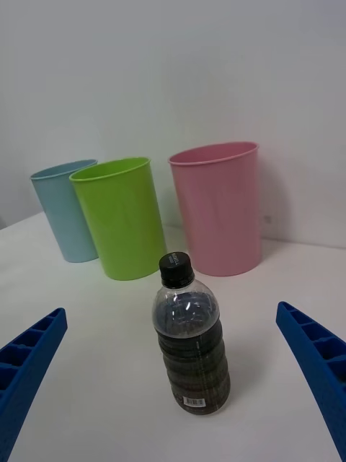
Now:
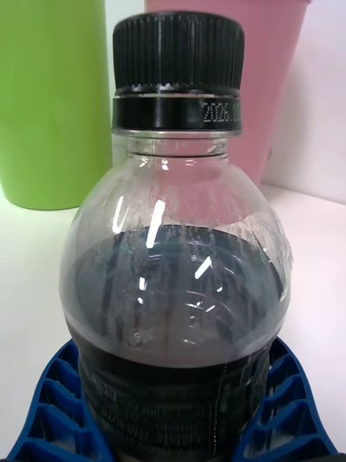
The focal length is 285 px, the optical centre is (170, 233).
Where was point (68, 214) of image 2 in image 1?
[141, 279]
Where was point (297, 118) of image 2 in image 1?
[280, 196]
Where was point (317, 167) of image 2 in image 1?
[303, 225]
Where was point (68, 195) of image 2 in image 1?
[140, 268]
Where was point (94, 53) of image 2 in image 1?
[147, 190]
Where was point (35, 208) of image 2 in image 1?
[122, 278]
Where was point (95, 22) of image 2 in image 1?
[145, 176]
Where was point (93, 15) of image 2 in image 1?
[144, 173]
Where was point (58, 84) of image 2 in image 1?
[130, 211]
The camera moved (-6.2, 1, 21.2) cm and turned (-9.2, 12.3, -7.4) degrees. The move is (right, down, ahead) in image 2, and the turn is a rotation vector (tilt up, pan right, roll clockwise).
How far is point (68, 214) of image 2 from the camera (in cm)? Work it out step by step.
Same point in image 1: (141, 279)
Lens distortion: small
With the camera's turn undone = (141, 279) rotated by (9.2, -12.3, 7.4) degrees = (75, 226)
Disparity in y = 226 − 214 = 12 px
Pixels from centre = 226 − 233 = -7 px
Depth = (focal length × move down − pixels from centre × move ahead) / disparity = (285 × 1 − (-7) × 21.2) / 12 = (285 − (-148.4)) / 12 = 433.4 / 12 = 36.1 cm
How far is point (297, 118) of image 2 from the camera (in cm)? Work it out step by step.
Same point in image 1: (280, 196)
Lens distortion: small
With the camera's turn undone = (280, 196) rotated by (9.2, -12.3, 7.4) degrees = (223, 162)
Disparity in x = 223 − 297 = -74 px
Pixels from centre = 223 − 170 = 53 px
Depth = (focal length × move right − pixels from centre × move ahead) / disparity = (285 × (-6.2) − 53 × 21.2) / (-74) = (-1767 − 1123.6) / (-74) = -2890.6 / (-74) = 39.1 cm
